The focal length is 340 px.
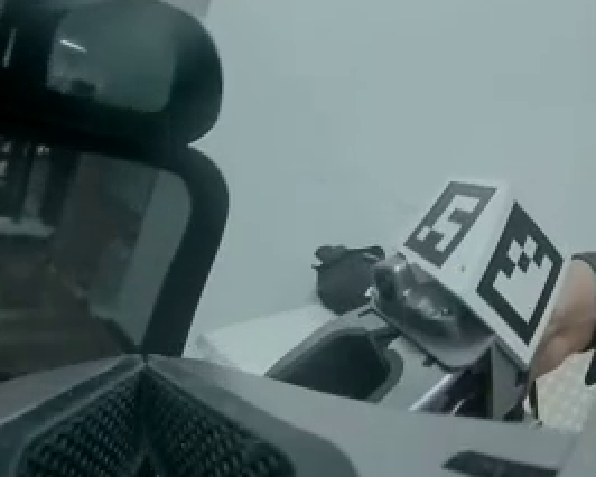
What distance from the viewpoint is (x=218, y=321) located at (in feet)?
4.092

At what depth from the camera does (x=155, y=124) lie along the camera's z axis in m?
0.311

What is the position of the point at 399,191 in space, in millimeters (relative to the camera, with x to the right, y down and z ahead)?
(282, -123, 993)

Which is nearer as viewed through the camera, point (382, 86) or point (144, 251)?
point (144, 251)

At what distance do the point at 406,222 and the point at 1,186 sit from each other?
0.947 metres

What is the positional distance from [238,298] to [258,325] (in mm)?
594

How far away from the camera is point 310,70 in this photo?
110.0 centimetres

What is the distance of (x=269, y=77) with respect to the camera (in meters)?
1.165

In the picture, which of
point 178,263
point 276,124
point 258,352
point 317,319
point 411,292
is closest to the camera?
point 411,292

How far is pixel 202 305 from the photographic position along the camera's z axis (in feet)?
4.202

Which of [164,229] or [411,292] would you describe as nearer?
[411,292]

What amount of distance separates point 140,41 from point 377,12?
3.212 ft

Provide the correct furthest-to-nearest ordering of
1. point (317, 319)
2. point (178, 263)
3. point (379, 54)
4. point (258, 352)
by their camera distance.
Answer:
point (379, 54), point (317, 319), point (258, 352), point (178, 263)

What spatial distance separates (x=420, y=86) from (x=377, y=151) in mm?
217

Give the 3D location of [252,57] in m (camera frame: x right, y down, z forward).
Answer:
(-0.132, -0.683, 1.197)

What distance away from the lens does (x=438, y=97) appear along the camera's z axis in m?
0.938

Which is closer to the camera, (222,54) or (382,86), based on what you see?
(382,86)

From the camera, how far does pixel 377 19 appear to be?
991 mm

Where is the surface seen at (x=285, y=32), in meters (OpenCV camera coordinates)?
(0.005, -0.731, 1.134)

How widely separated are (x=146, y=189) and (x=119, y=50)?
154 millimetres

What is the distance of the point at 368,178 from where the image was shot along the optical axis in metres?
1.031

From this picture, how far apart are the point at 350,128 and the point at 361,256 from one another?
38.0 centimetres

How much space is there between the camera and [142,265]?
1.188 feet
